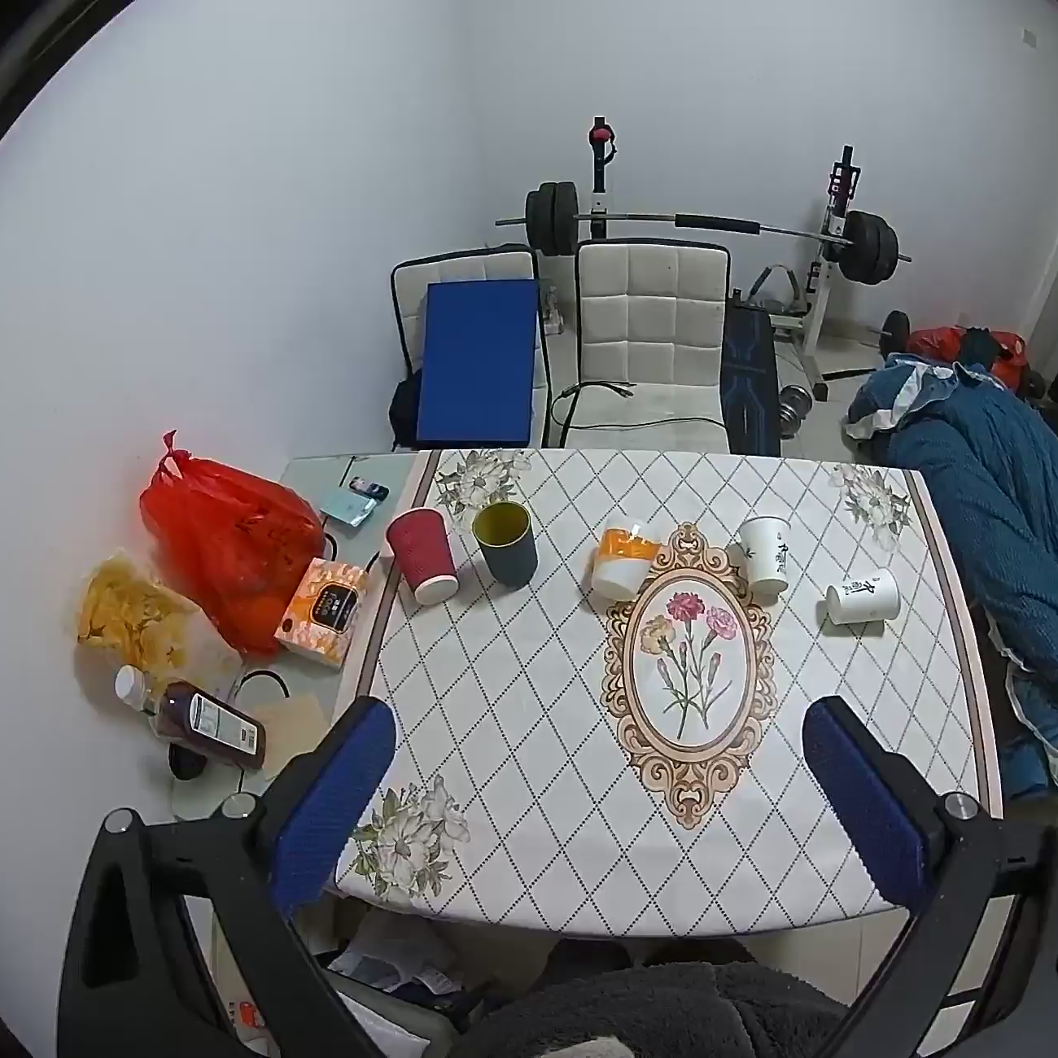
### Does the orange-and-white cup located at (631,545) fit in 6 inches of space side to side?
yes

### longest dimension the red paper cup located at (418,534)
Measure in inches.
approx. 5.2 inches

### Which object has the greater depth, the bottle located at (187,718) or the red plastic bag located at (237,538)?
the red plastic bag

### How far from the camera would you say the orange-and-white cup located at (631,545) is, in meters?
approx. 0.628 meters

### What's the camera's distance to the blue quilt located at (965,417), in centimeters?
approx. 139.2 centimeters

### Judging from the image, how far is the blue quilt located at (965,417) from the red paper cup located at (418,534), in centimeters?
approx. 180.6 centimeters

